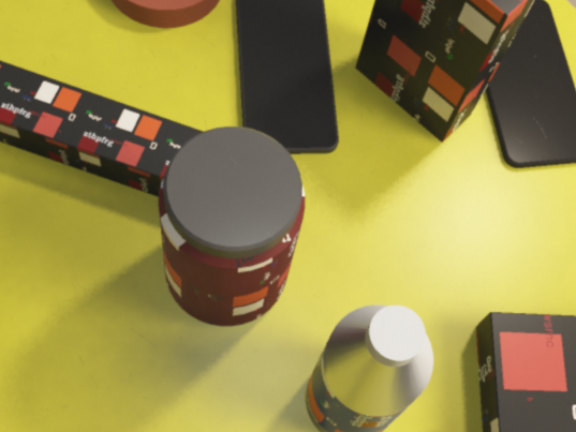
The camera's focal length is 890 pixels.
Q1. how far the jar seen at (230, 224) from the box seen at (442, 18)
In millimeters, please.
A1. 216

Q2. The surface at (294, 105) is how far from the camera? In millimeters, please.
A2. 692

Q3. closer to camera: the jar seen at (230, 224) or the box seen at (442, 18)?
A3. jar

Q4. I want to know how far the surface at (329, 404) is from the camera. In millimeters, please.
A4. 536

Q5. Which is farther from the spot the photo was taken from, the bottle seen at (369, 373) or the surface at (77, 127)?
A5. surface at (77, 127)

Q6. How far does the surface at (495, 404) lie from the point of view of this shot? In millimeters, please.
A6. 586

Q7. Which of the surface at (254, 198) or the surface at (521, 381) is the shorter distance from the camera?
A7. surface at (254, 198)

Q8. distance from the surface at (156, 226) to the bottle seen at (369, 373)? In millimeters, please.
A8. 231

